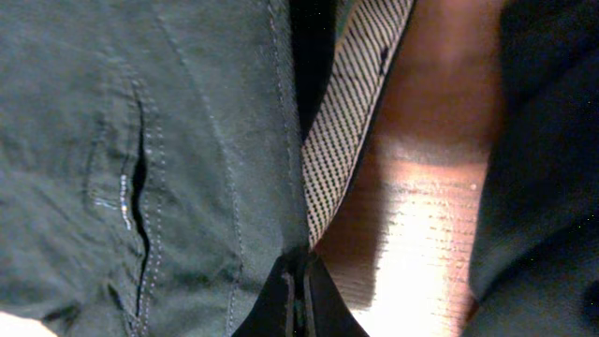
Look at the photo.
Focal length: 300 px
[INFO] the spot at column 566, row 169 or the spot at column 127, row 27 nearer camera: The spot at column 566, row 169.
[INFO] further back: the spot at column 533, row 227 or the spot at column 416, row 202: The spot at column 416, row 202.
[INFO] farther of the spot at column 500, row 44 and the spot at column 457, row 219: The spot at column 457, row 219.
[INFO] viewer distance to the spot at column 418, row 27: 4 inches.
[INFO] distance the spot at column 418, row 27 to the spot at column 416, row 202: 3 inches.
